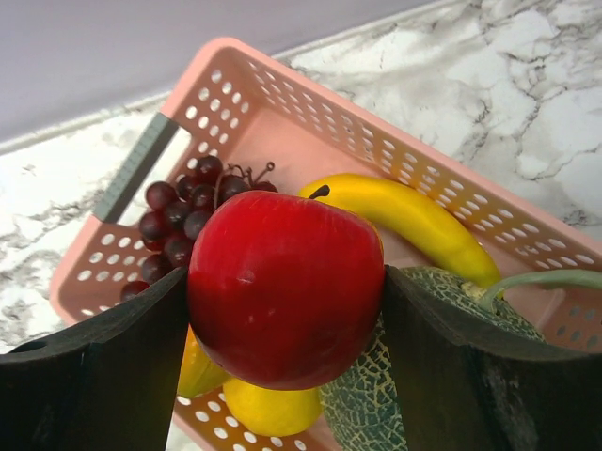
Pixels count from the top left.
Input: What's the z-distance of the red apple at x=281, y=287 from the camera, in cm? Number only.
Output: 10.8
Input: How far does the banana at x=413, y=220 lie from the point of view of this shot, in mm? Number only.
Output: 244
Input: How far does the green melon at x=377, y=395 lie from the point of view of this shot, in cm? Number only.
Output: 15.7
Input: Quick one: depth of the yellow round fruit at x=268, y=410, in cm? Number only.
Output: 21.0
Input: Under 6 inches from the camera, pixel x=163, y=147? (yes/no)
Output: No.
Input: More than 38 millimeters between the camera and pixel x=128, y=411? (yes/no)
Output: Yes.
